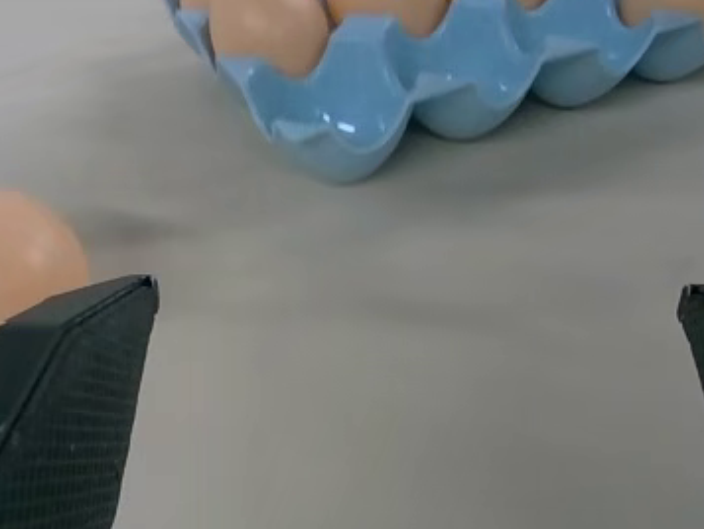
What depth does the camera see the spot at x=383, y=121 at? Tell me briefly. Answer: Depth: 9.3in.
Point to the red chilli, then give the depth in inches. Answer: I can't tell, because I don't see any red chilli.
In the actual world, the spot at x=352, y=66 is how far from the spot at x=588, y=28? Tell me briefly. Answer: Straight line: 3.6in.
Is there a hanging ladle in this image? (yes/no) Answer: no
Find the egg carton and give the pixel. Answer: x=497, y=77
